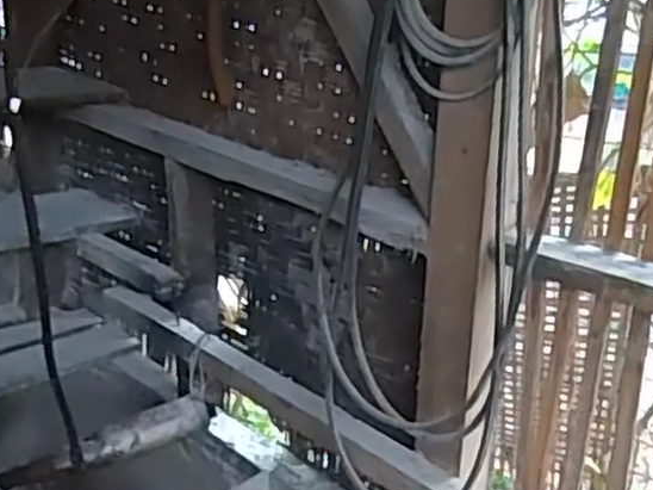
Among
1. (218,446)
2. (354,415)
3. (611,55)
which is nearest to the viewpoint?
(611,55)

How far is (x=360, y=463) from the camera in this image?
1.298 m

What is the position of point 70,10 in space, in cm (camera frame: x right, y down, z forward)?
(-58.9, -54.0, 186.2)

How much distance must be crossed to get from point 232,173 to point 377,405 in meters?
0.469

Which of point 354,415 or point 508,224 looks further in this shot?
point 354,415

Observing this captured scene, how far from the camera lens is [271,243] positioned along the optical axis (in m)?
1.518

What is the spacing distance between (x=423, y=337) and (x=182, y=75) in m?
0.724

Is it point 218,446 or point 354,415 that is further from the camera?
point 218,446

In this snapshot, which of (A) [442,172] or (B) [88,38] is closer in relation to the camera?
(A) [442,172]

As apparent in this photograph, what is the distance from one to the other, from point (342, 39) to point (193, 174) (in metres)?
0.464

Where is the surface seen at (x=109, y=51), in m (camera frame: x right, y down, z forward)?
(-0.471, -0.418, 1.757)

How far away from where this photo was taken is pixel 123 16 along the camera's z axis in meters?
1.645

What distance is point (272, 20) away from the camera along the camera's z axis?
4.471 feet

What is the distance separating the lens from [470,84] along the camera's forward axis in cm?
104.6

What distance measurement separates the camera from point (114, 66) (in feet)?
5.691

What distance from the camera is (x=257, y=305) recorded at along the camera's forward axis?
62.87 inches

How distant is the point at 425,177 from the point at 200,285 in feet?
2.196

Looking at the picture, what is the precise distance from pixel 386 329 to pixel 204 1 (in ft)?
2.076

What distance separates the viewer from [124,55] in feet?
5.516

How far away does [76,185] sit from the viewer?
2002mm

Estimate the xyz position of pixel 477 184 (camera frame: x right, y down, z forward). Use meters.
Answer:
(0.198, -0.080, 1.089)

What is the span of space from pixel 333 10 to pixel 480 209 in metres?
0.385

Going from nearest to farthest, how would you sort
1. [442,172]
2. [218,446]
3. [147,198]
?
[442,172], [218,446], [147,198]
